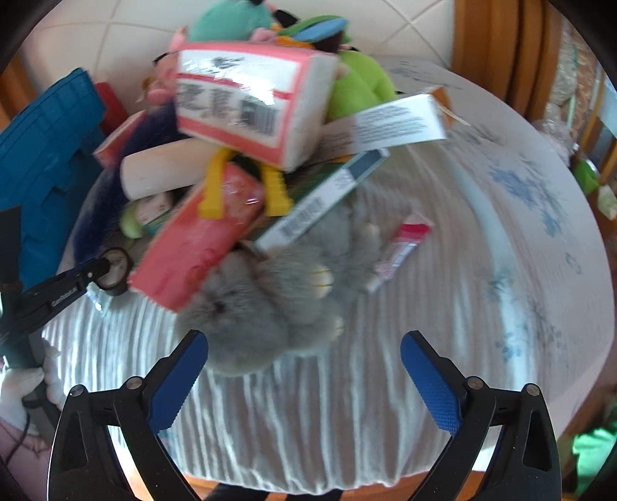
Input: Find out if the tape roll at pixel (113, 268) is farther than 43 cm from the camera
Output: no
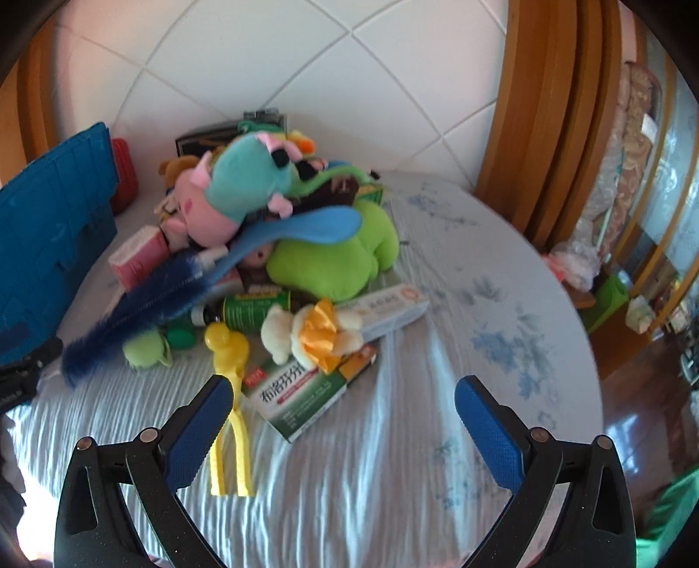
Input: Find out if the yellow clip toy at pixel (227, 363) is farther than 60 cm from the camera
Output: no
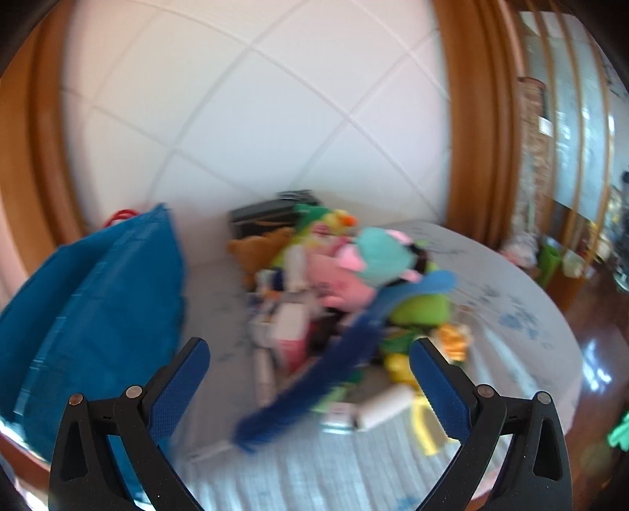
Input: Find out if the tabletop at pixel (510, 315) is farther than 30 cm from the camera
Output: yes
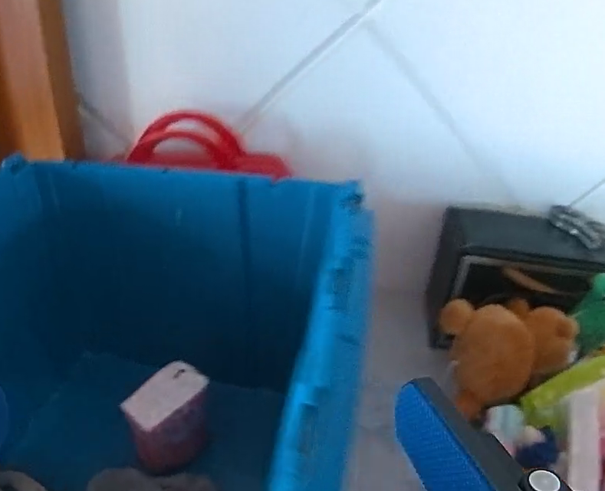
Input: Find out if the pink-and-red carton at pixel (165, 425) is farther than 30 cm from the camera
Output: yes
